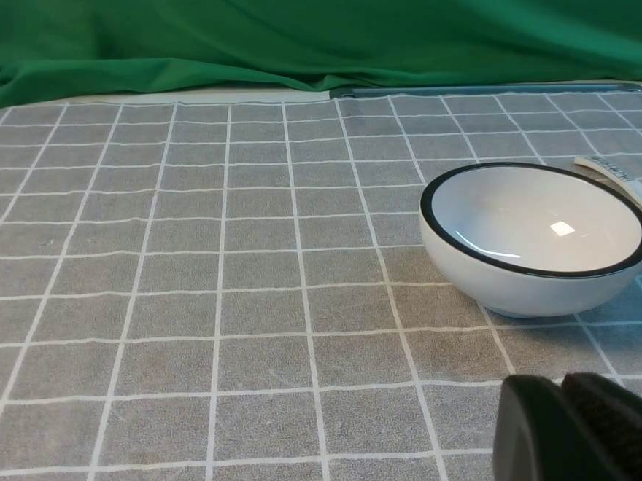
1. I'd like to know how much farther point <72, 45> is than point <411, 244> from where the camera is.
approximately 153mm
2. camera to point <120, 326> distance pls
approximately 344mm
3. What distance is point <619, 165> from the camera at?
approximately 512mm
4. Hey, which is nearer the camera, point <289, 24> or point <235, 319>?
point <235, 319>
